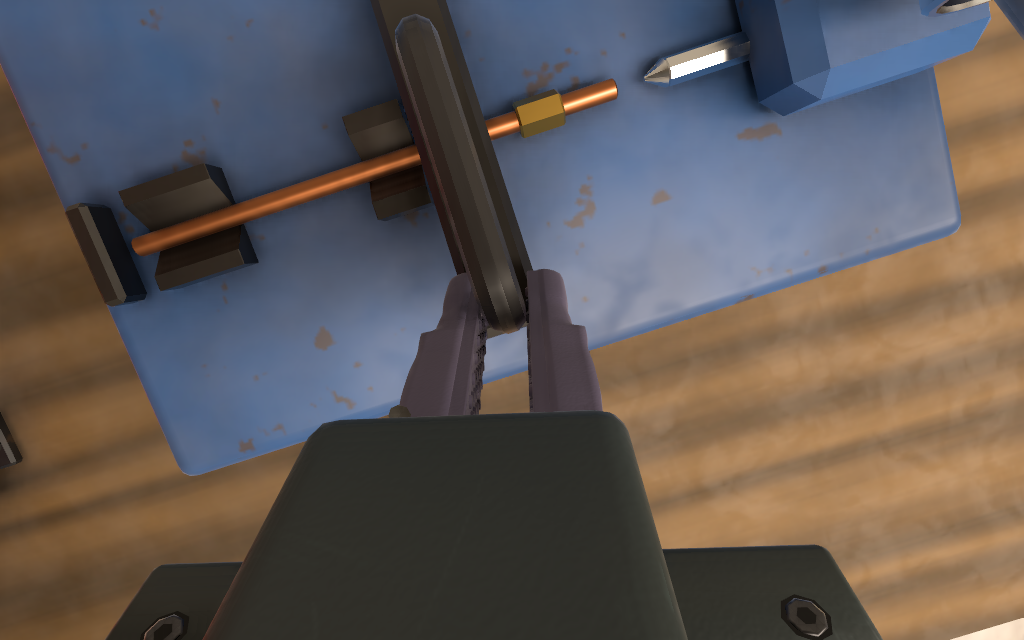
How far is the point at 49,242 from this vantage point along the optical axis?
0.308 m

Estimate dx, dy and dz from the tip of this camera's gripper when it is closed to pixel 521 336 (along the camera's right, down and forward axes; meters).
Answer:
(0.006, 0.015, 0.053)

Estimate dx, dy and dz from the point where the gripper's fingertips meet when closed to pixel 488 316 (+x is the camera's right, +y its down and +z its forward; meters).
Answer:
(-0.005, 0.007, -0.033)

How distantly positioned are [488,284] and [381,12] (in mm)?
115

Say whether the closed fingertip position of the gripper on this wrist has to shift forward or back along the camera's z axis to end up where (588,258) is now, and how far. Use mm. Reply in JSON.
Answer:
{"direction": "forward", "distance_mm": 49}

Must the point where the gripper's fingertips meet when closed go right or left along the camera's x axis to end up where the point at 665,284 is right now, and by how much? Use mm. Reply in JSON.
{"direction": "right", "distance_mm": 67}

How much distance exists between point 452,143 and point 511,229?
0.048 m

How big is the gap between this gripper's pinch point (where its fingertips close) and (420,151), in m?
0.058

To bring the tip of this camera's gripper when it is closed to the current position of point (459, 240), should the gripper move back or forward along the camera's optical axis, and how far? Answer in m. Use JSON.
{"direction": "back", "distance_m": 0.036}

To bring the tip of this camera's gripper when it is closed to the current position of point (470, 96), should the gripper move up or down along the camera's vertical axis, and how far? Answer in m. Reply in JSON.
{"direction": "up", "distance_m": 0.068}

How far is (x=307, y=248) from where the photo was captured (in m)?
0.214

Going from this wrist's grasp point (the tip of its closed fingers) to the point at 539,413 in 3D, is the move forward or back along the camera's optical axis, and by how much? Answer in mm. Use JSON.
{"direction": "back", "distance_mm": 118}

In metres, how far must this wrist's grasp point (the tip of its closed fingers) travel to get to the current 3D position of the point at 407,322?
0.067

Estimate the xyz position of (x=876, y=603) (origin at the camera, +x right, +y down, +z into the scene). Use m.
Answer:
(0.250, 0.194, 0.356)

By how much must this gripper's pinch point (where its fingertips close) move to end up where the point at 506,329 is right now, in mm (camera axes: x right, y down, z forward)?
(0, 11, -28)

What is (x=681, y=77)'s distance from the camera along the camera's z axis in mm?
199

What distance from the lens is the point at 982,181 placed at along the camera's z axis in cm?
31.6

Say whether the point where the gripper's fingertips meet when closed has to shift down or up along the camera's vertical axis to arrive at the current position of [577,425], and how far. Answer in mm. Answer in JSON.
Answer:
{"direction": "down", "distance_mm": 18}

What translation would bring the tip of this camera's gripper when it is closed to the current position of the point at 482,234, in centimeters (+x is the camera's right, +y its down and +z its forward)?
(-0.6, -1.3, -3.9)

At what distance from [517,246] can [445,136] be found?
0.051 m
